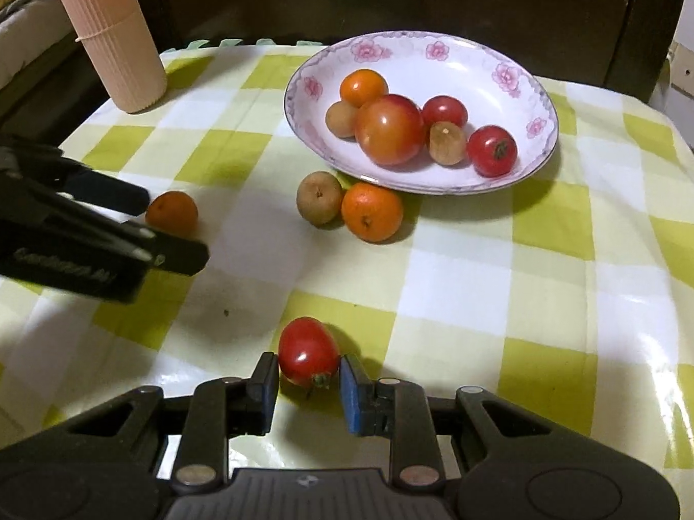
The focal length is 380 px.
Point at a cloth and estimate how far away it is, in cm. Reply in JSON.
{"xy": [508, 278], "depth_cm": 18.6}
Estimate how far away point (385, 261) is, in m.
0.20
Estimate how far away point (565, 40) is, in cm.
21.7
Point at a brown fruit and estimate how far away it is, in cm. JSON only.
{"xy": [319, 199], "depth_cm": 20.3}
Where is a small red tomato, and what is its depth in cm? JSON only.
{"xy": [307, 352], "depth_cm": 14.0}
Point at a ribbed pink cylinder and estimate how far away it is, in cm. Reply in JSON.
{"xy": [110, 23], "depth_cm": 22.7}
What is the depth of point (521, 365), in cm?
16.3
